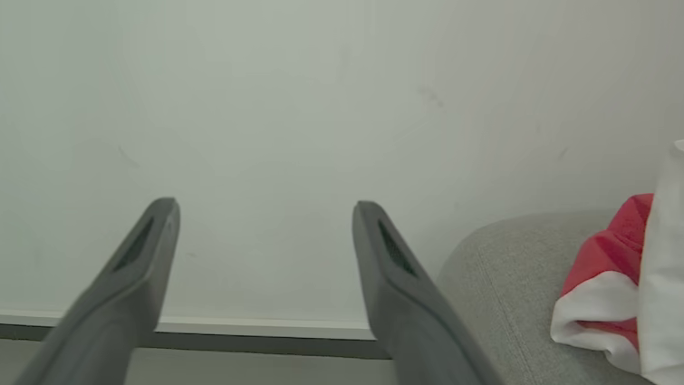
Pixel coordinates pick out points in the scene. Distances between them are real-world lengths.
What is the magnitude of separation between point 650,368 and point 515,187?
0.378 metres

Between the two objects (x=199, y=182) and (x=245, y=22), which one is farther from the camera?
(x=199, y=182)

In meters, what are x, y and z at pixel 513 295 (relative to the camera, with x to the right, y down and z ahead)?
(0.137, 0.085, 0.387)

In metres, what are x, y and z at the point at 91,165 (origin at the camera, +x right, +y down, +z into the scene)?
(-0.373, -0.040, 0.605)

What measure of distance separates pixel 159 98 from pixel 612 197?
1.990 ft

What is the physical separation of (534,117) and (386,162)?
0.183 meters

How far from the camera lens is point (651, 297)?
0.264 m

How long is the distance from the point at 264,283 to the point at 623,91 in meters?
0.538

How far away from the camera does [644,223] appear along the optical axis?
0.350 meters

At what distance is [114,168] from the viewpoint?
0.606 metres

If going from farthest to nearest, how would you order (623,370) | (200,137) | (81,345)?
(200,137), (623,370), (81,345)

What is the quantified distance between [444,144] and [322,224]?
0.199 metres

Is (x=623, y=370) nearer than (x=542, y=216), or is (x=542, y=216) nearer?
(x=623, y=370)

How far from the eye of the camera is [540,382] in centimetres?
31.5

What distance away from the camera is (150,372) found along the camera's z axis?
705mm

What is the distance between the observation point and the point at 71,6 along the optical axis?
0.510 metres

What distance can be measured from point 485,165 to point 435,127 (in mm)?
84

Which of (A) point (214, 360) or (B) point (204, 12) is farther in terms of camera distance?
(A) point (214, 360)

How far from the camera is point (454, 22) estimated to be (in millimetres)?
525

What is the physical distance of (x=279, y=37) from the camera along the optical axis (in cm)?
53.1

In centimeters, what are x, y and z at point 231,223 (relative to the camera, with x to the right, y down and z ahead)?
(-16.9, 4.7, 64.5)

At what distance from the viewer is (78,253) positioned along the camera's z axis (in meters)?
0.673

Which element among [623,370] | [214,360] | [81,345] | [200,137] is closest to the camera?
[81,345]
